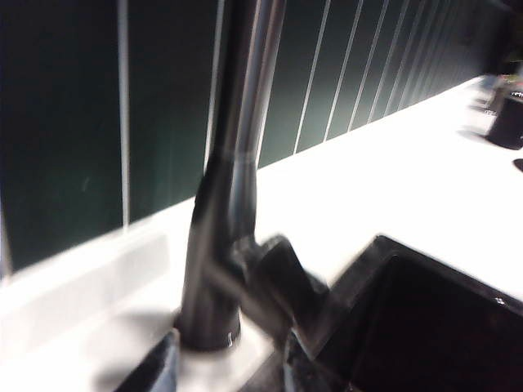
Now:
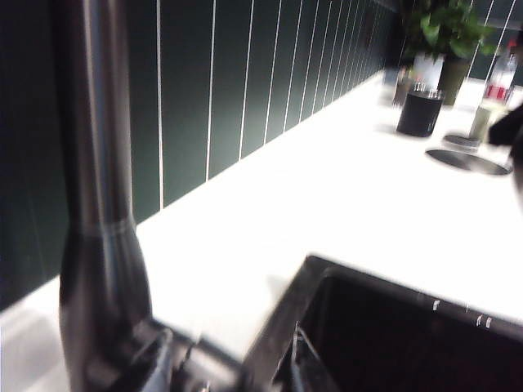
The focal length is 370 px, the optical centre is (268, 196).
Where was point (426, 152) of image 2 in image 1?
[514, 162]
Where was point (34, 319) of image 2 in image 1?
[158, 233]
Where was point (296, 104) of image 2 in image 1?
[384, 97]
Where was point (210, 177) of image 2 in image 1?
[297, 152]
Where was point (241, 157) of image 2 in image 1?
[326, 139]
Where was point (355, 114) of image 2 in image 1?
[443, 116]
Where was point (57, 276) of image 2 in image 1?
[176, 205]
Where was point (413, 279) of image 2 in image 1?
[479, 274]
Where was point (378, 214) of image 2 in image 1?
[454, 211]
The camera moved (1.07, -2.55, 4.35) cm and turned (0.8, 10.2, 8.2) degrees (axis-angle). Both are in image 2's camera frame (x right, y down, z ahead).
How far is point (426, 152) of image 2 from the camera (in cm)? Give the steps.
Same point in image 1: (514, 162)
Lens distortion: small
Corrected for the turn = (514, 162) rotated by (-0.8, -10.2, -8.2) degrees = (422, 143)
Shift in y = 143 − 152 = -9 px, too small to triangulate
Depth ≈ 78.8 cm
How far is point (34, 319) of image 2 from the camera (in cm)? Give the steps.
Same point in image 1: (158, 233)
Lens distortion: small
Corrected for the turn = (158, 233) rotated by (-0.8, -10.2, -8.2) degrees = (89, 262)
Shift in y = 262 − 319 = -57 px
Pixels from centre = 262 − 196 = 66 px
Depth = (focal length × move down − pixels from centre × move ahead) / shift = (370 × (-2.55) − 66 × 4.35) / (-57) = (-943.5 − 287.1) / (-57) = -1230.6 / (-57) = 21.6 cm
